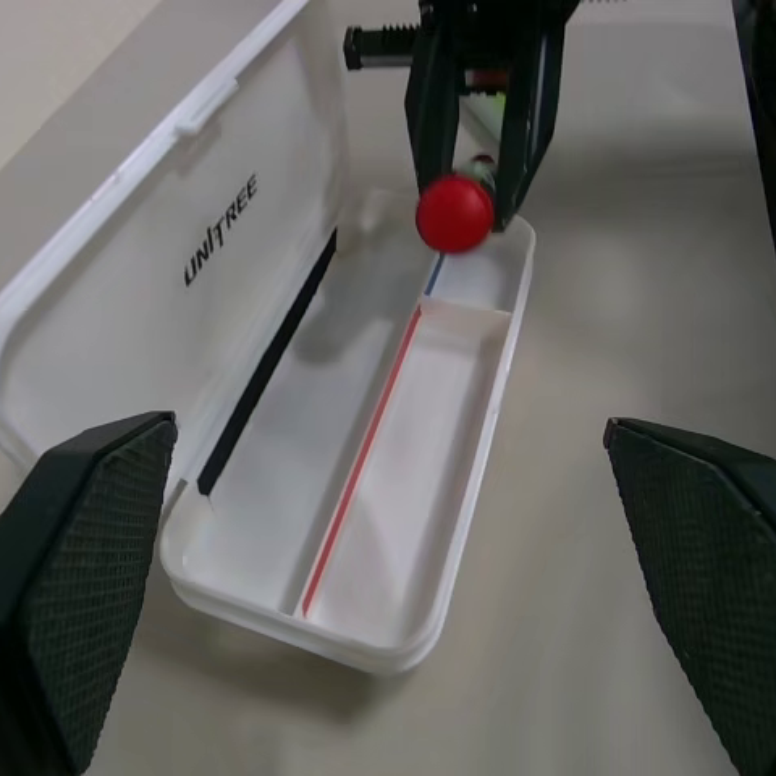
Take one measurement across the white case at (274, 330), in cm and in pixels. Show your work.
True size ~ 13.5 cm
Opposite edges: (112, 176), (471, 517)
Apparent size = sqrt((471 - 112)**2 + (517 - 176)**2) = 495 px
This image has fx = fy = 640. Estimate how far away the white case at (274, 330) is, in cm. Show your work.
Distance = focal length * true size / apparent size = 640 * 13.5 / 495 = 17.5 cm
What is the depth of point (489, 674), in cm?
17.0
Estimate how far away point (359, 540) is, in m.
0.192
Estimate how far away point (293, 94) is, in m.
0.211
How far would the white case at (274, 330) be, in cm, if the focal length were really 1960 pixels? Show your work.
Distance = focal length * true size / apparent size = 1960 * 13.5 / 495 = 53.5 cm
